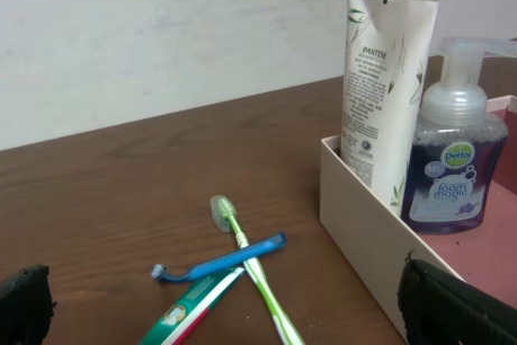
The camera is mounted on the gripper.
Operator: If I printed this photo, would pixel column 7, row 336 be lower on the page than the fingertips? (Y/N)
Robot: Y.
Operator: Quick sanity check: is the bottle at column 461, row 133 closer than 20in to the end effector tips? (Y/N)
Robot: Y
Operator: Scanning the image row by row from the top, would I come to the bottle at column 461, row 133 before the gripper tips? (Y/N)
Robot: Y.
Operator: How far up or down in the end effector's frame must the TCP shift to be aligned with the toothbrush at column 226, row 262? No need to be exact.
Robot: Move the gripper 6in down.
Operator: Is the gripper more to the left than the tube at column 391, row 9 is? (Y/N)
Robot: Y
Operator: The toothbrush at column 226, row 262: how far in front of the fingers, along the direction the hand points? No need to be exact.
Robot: Around 7in to go.
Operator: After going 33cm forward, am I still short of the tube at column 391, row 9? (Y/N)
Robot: N
